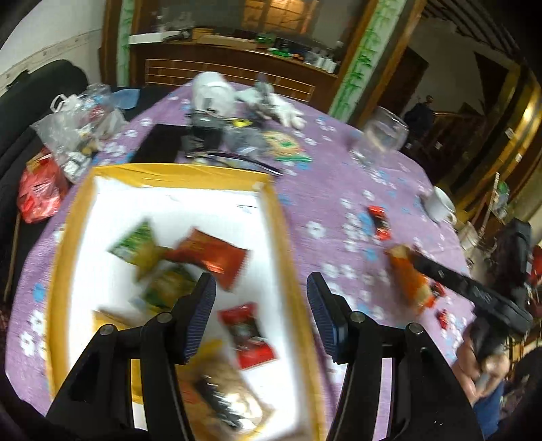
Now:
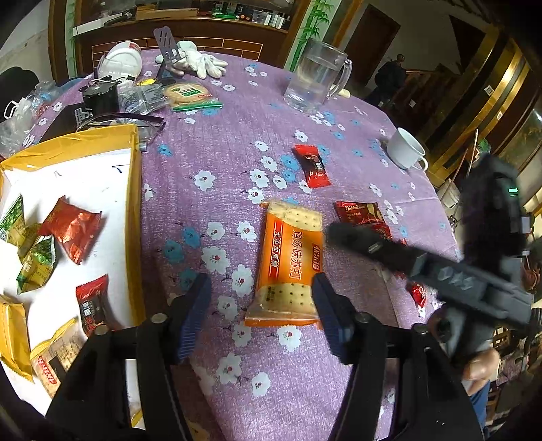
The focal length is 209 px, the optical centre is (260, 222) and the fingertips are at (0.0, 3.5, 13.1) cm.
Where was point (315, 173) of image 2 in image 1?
[382, 229]
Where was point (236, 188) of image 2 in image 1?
[337, 239]
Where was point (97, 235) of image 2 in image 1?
[244, 268]
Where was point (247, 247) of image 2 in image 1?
[351, 283]
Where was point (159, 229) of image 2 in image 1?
[296, 267]
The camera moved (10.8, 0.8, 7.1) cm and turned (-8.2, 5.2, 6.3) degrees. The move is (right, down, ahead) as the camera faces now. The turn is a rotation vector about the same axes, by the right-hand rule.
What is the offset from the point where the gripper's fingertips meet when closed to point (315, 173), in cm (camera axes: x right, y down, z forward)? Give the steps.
Match in image 1: (382, 229)
Lens distortion: too large to triangulate
Estimated depth ≈ 25.7 cm
Right of the camera ≈ 7.0 cm
Down from the camera ≈ -6.3 cm
From the fingertips = (right, down, depth) - fingertips = (7.0, -6.3, 25.7) - (0.0, 3.5, 13.1) = (7.0, -9.8, 12.6) cm
Would closing now pinch that exact spot? no
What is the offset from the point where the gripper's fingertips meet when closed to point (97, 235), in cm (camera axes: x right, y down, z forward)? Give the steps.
Match in image 1: (244, 268)
Lens distortion: too large to triangulate
Estimated depth ≈ 14.8 cm
Right of the camera ≈ -15.0 cm
Down from the camera ≈ 1.2 cm
From the fingertips = (right, down, depth) - fingertips = (-15.0, 1.2, 14.8) - (0.0, 3.5, 13.1) = (-15.0, -2.3, 1.7) cm
Would closing now pinch that exact spot? no
